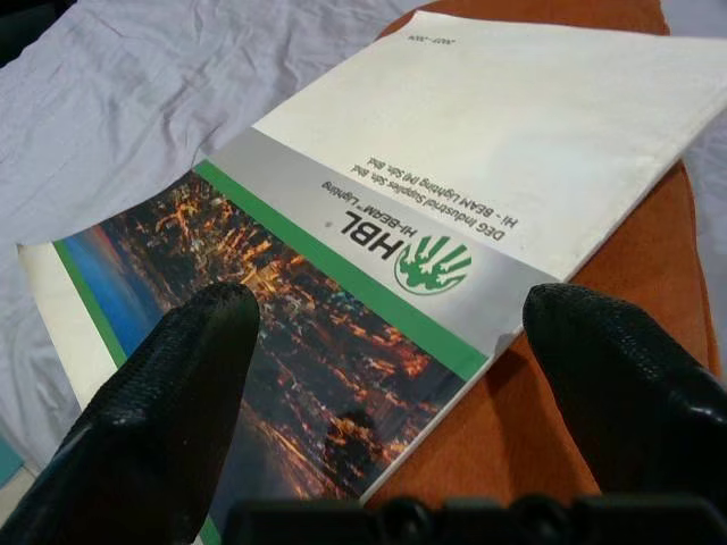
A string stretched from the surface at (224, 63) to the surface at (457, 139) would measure 399 mm.
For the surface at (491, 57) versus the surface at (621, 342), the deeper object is the surface at (491, 57).
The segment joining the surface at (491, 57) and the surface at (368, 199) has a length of 105 mm.
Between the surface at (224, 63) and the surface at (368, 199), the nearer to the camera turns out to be the surface at (368, 199).
